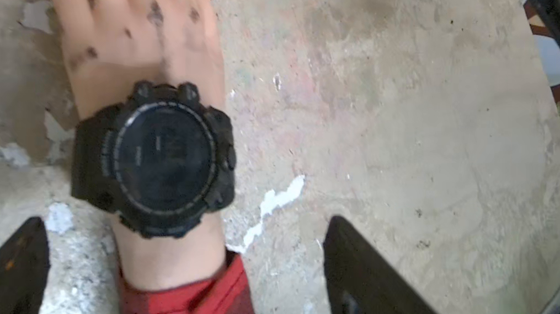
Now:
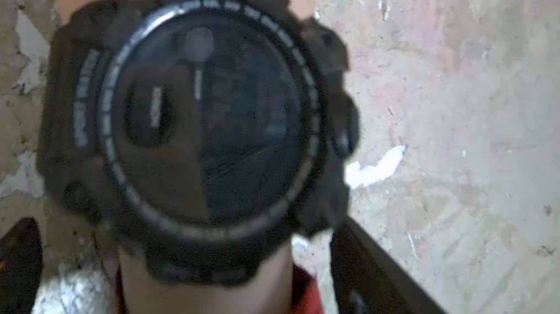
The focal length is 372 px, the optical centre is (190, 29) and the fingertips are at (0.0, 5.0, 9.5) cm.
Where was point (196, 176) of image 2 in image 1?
[160, 186]
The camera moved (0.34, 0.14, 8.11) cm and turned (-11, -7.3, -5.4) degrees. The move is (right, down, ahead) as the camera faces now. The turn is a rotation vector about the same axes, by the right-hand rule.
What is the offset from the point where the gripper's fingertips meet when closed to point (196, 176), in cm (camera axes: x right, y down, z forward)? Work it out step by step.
In image 1: (160, 186)
Lens distortion: small, but non-square pixels can throw off triangulation
Depth by eye ≈ 6.8 cm
Right of the camera ≈ 0.1 cm
Down from the camera ≈ 2.5 cm
Offset = (right, down, depth) - fingertips = (0.1, 2.5, 6.8) - (0.0, 5.0, 9.5) = (0.1, -2.5, -2.7) cm
Is that point where the fingertips would close? no
